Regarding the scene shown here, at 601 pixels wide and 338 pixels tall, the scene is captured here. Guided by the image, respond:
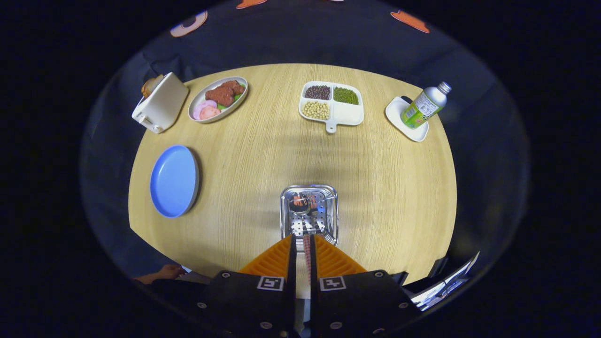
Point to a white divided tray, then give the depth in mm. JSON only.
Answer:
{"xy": [333, 104], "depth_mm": 329}

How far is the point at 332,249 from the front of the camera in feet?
0.361

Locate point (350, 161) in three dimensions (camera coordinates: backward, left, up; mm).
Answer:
(-309, -95, 34)

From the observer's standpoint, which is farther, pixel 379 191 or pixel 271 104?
pixel 271 104

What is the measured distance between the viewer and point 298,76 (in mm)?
385

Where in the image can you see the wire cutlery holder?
(309,212)

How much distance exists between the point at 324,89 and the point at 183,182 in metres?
0.457

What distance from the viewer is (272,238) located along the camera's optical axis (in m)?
0.276

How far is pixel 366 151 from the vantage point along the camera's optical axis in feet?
1.031

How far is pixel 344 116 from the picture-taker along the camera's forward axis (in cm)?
32.4

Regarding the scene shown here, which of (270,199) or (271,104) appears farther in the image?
(271,104)

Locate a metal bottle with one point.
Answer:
(425,105)

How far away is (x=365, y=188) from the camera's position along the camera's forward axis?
11.58 inches

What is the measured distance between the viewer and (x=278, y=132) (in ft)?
1.087

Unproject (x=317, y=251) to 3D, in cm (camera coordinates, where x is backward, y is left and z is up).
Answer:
(-10.9, -1.0, -7.0)

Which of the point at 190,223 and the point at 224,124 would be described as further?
the point at 224,124

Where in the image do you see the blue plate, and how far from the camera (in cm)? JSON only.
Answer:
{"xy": [173, 180], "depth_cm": 30.1}

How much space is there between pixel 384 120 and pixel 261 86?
0.367 metres

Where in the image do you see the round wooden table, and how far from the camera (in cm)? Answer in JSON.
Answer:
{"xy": [263, 155], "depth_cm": 31.8}

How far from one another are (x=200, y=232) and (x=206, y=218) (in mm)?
47

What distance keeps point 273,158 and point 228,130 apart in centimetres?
15.4

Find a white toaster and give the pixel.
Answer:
[159, 103]

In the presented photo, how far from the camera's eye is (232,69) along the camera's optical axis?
420mm
